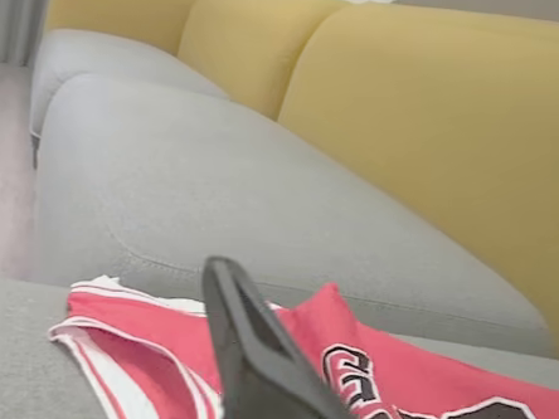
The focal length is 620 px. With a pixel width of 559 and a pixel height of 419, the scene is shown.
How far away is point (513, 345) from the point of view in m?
0.80

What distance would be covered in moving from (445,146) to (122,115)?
1.743 ft

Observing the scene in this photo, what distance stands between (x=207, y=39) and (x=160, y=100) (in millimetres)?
1161

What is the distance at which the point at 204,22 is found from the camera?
245.4 cm

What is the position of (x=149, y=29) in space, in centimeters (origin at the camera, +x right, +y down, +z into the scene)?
(-54.5, -78.0, 265.3)

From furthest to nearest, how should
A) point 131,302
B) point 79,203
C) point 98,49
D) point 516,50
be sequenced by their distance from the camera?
point 98,49, point 516,50, point 79,203, point 131,302

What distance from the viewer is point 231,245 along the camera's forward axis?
657 mm

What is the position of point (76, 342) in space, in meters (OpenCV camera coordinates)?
(-0.107, 0.074, 0.322)

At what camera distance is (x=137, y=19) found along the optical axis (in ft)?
8.63

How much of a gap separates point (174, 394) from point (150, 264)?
31.5 centimetres

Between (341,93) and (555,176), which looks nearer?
(555,176)

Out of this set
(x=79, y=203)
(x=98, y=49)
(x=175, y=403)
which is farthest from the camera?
(x=98, y=49)

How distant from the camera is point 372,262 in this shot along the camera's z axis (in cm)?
74.1

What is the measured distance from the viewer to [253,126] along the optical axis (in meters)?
1.32

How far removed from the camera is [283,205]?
31.44 inches

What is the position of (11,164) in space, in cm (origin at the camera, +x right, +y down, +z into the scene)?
(-76.6, -13.8, 169.8)

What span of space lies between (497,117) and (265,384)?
1.03 metres

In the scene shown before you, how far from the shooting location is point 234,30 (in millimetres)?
2109

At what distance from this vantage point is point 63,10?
2557mm

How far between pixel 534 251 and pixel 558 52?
0.958ft

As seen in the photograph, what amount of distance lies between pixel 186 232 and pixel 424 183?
59.5cm

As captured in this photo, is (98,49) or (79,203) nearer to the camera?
(79,203)

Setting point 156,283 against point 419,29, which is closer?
point 156,283
